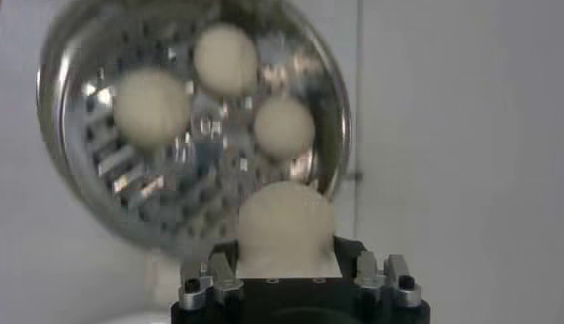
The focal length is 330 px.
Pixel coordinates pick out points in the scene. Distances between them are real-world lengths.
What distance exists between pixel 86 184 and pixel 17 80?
0.247 m

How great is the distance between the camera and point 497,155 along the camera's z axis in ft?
1.404

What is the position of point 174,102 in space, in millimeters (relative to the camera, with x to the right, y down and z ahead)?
(-107, -59, 322)

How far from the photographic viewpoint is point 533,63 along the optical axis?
41.1 cm

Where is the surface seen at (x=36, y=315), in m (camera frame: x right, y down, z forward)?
(-0.302, 0.188, 0.380)

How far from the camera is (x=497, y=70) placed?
449mm

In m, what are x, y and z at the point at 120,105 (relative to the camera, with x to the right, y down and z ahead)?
(-0.155, -0.054, 0.308)

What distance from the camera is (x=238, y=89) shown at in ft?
1.236

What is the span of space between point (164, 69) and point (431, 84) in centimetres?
41.4

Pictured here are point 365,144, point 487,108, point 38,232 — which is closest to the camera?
point 38,232

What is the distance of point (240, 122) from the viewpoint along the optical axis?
0.391 m

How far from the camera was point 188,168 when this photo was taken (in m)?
0.355

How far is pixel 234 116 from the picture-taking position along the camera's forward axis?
15.36 inches

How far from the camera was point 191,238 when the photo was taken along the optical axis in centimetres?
34.1

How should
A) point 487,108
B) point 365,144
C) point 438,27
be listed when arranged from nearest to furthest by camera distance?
point 487,108
point 438,27
point 365,144

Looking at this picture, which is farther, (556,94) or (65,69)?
(556,94)

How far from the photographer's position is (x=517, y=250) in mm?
381

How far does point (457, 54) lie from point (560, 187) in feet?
0.791

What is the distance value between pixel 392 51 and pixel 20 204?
0.644 metres

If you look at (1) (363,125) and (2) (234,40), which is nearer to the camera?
(2) (234,40)

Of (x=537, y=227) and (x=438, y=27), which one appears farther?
(x=438, y=27)

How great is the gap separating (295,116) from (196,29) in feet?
0.532

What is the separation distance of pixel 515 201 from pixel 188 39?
439 mm
